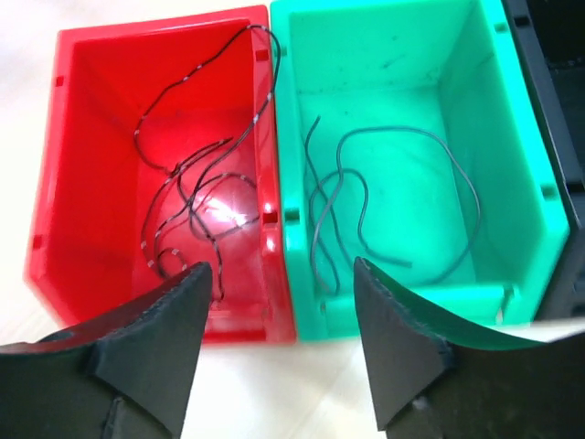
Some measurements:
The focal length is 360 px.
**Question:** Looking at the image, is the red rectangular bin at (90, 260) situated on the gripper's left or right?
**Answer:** Left.

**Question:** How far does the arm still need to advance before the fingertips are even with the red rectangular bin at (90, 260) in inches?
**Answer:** Roughly 1 inch.

